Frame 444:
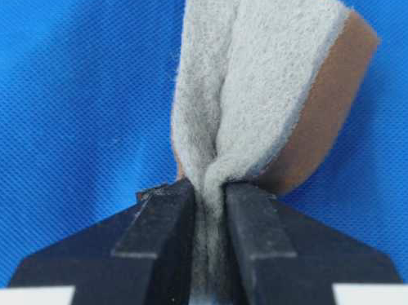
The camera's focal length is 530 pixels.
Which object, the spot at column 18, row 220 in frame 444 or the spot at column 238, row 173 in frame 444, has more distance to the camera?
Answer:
The spot at column 18, row 220 in frame 444
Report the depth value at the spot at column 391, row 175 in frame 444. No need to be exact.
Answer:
6 inches
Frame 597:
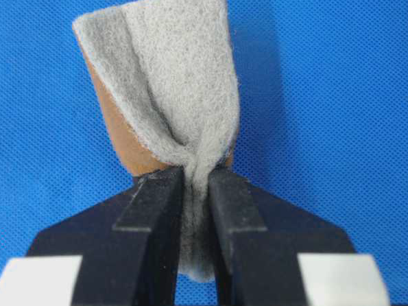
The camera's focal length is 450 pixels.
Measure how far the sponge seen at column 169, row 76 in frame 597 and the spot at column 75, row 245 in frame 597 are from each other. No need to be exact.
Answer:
4 inches
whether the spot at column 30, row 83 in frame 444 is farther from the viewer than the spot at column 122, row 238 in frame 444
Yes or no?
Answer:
Yes
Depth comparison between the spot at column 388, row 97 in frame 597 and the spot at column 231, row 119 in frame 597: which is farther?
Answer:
The spot at column 388, row 97 in frame 597
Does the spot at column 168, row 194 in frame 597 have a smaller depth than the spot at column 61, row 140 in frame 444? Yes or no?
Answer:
Yes
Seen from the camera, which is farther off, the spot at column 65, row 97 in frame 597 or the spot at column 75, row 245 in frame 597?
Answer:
The spot at column 65, row 97 in frame 597
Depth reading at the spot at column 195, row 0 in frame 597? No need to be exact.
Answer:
6 inches
